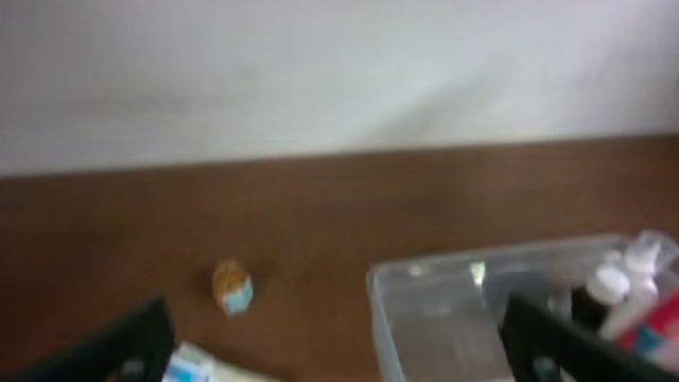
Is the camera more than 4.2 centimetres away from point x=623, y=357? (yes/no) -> yes
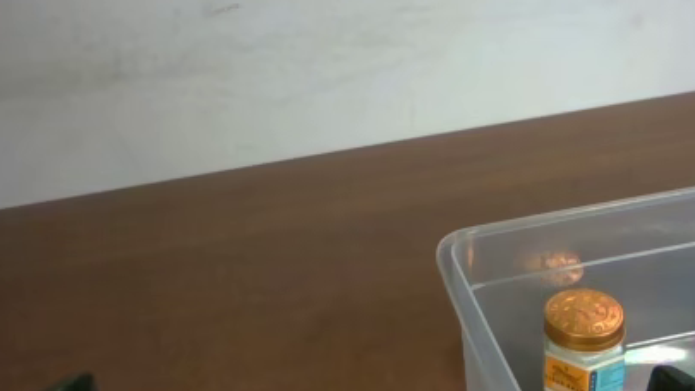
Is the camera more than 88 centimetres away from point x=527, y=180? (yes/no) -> no
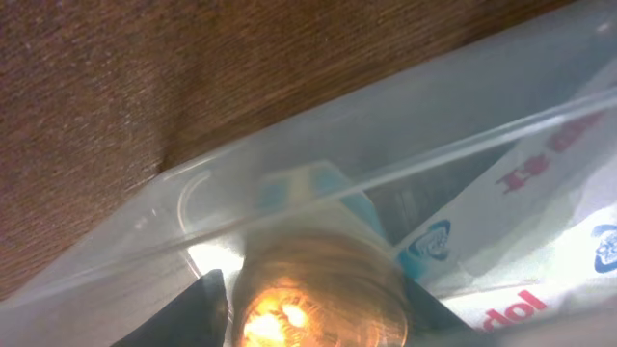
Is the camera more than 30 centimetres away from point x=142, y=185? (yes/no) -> no
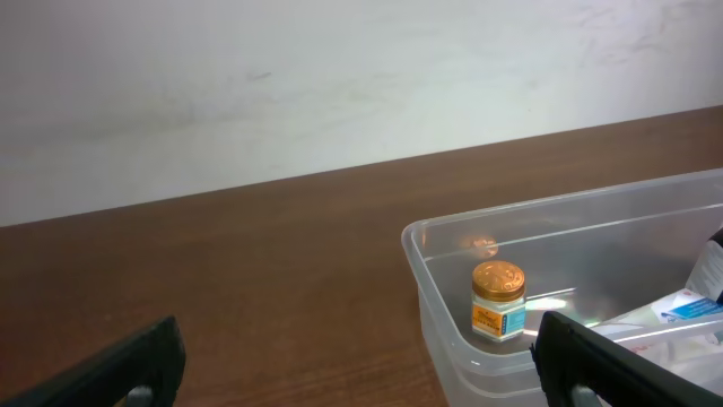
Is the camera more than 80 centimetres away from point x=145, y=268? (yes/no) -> no
